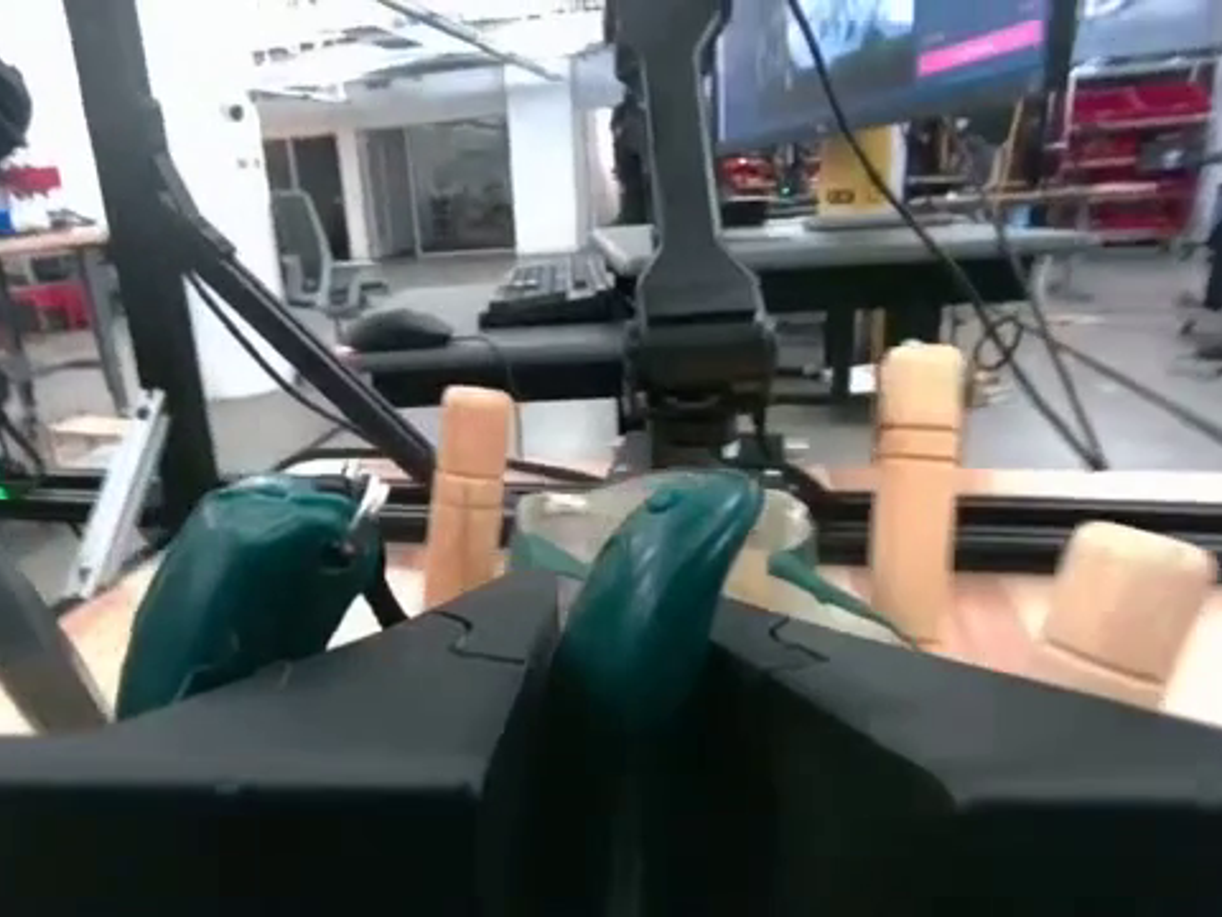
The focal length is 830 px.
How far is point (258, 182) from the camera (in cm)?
402.9
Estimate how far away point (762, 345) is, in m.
0.47
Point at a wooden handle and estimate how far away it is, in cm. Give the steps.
Pixel: (479, 408)
Edge pixels: (434, 495), (500, 503)
Span in pixels = sqrt((500 - 434)**2 + (503 - 495)**2) = 66 px
Actual span ~ 1.6 cm
Distance from the camera = focal length * actual span / span in pixels = 830 * 1.6 / 66 = 20.1 cm
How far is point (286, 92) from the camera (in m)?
4.39
